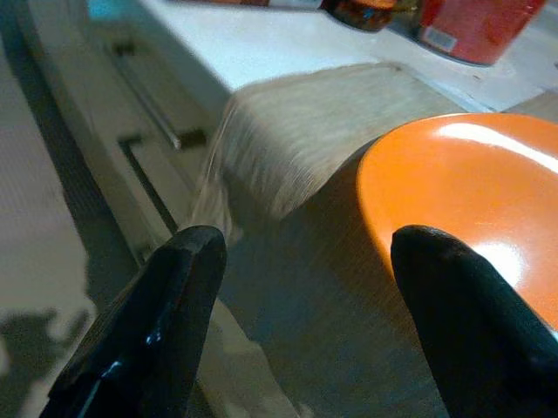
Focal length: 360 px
Q: Which is more close to camera, the surface at (250,130) or the surface at (439,58)?
A: The surface at (250,130) is closer to the camera.
Q: The surface at (333,324) further away than the surface at (520,165)?
A: no
Q: Depth-wise, which is further back, the surface at (173,320) or the surface at (316,250)?
A: Farther: the surface at (316,250)
Q: Checking: how far is the surface at (289,155) from my camera right now?
A: Roughly 8 inches.
